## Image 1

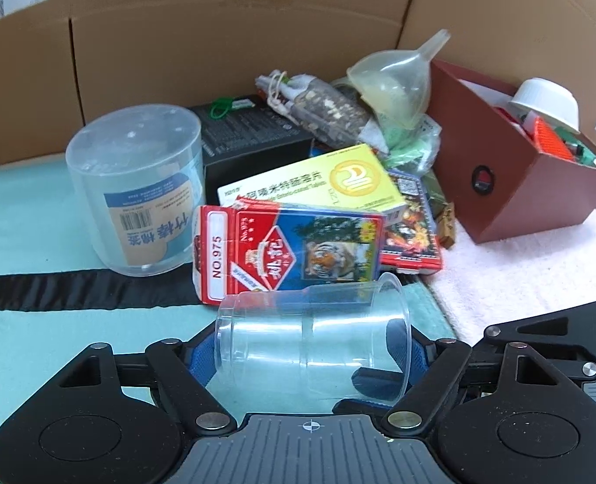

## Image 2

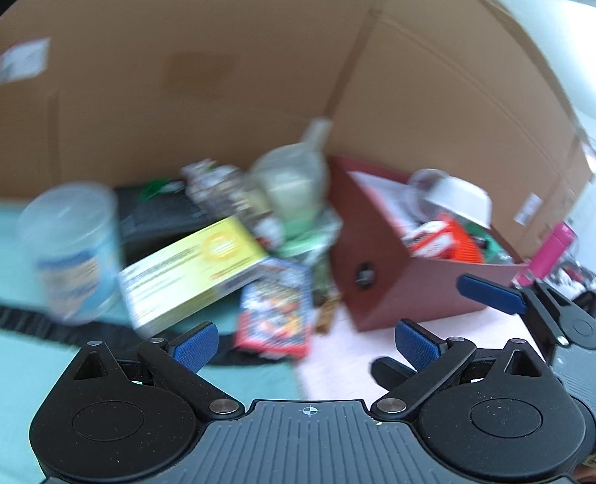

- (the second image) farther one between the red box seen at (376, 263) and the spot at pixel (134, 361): The red box seen at (376, 263)
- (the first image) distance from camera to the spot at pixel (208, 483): 4.3 centimeters
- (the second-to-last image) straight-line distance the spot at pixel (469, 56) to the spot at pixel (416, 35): 8.6 centimeters
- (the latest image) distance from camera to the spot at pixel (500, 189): 47.3 centimeters
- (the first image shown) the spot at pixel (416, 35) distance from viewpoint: 28.8 centimeters
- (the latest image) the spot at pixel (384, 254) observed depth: 24.0 centimeters
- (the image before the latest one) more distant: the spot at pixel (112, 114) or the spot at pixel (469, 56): The spot at pixel (469, 56)
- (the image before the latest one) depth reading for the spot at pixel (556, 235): 30.4 centimeters
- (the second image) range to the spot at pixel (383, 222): 24.5 centimeters
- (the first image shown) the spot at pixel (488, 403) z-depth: 5.8 centimeters
